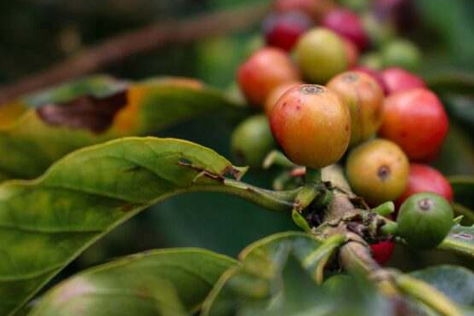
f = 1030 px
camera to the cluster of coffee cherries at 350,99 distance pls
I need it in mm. 199 mm
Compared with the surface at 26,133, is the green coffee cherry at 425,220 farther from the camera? no
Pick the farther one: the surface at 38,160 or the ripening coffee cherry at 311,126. the surface at 38,160
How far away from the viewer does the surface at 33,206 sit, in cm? 17 cm
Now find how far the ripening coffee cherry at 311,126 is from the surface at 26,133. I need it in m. 0.07 m
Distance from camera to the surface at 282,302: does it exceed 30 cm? no
